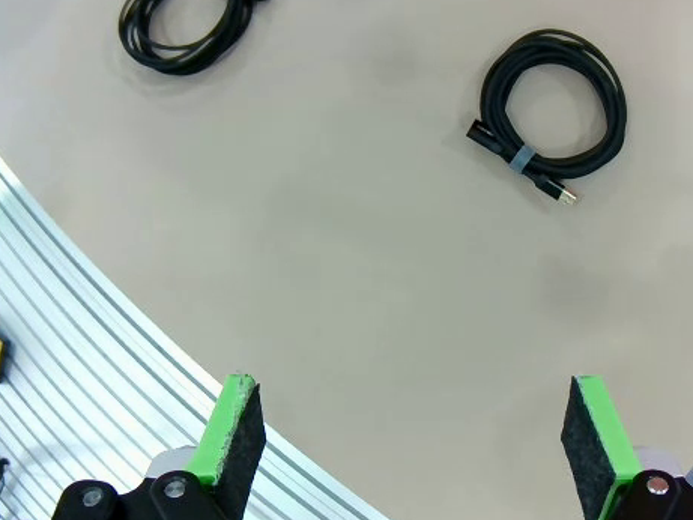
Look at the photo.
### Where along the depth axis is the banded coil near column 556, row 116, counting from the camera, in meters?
About 0.412m.

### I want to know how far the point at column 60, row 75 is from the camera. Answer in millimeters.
About 490mm.

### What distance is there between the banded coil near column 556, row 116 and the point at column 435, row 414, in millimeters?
About 260mm.

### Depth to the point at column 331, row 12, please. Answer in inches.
About 17.6in.

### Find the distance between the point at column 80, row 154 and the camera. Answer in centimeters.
About 47.9cm.

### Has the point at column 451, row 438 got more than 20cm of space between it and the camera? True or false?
True.

